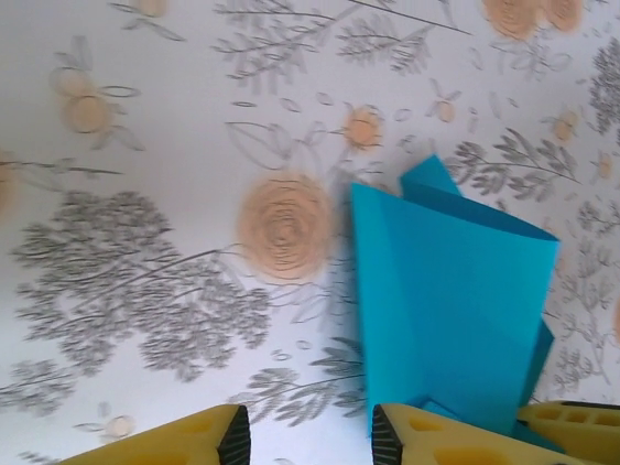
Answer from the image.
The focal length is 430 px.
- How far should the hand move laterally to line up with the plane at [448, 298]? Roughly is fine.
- 6 centimeters right
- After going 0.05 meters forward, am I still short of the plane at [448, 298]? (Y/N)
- Y
